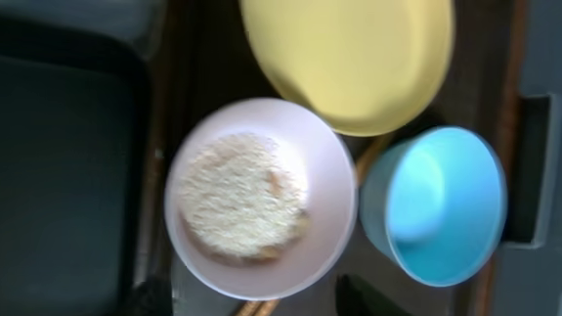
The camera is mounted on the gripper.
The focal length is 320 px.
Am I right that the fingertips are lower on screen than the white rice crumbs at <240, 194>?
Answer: Yes.
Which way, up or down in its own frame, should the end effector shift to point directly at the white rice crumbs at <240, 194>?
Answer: Down.
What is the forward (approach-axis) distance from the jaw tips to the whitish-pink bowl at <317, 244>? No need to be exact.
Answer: About 10 cm.
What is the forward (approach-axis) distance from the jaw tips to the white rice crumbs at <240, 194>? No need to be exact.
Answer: About 12 cm.
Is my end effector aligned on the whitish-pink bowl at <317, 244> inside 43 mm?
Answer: No.
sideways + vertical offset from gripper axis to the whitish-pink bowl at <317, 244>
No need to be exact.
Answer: Right by 5 cm, down by 6 cm.
